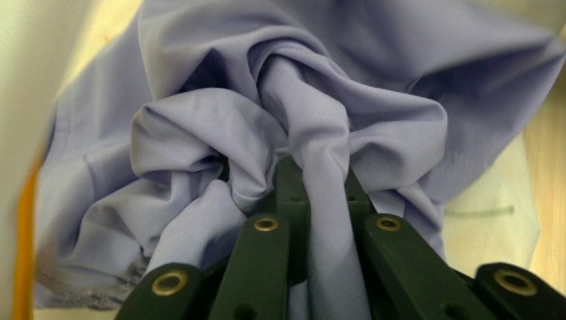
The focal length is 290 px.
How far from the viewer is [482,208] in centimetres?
15.7

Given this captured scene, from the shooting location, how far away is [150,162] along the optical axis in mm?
96

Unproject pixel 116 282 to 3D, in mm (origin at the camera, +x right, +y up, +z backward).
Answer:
(-63, -46, -109)

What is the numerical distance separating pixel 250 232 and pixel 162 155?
0.153ft

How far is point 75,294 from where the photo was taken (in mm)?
110

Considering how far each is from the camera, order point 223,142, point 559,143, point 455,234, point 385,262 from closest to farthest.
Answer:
point 385,262, point 223,142, point 455,234, point 559,143

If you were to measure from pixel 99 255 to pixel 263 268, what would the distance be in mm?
83

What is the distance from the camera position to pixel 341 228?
0.238 ft

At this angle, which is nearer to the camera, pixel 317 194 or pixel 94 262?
pixel 317 194

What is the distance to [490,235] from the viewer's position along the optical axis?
0.152 m

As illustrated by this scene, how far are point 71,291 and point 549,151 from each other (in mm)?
264

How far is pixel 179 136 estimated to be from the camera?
0.095 metres

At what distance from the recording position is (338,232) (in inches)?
2.84

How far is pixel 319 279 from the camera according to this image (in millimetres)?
70

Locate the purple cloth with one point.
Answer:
[294,127]

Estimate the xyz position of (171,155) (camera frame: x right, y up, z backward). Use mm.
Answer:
(-37, 2, -95)

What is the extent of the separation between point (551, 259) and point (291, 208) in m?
0.159
